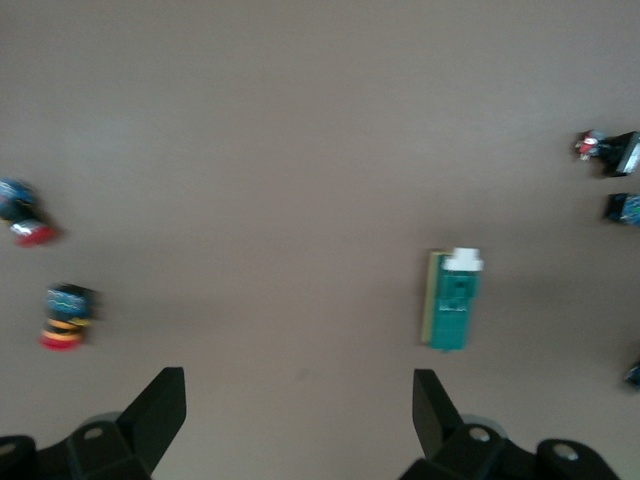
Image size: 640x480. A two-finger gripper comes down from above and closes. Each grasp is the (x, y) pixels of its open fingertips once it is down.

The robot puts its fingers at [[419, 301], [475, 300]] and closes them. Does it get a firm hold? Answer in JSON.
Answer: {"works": true}

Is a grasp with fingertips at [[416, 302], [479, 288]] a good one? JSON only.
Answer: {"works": true}

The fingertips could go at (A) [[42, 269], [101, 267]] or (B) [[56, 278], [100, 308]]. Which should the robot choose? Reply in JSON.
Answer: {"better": "B", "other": "misses"}

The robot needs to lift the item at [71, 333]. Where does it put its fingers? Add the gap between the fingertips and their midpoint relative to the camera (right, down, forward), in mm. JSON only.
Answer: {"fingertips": [[49, 289], [91, 340]], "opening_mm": 82, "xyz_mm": [-316, 89, 481]}

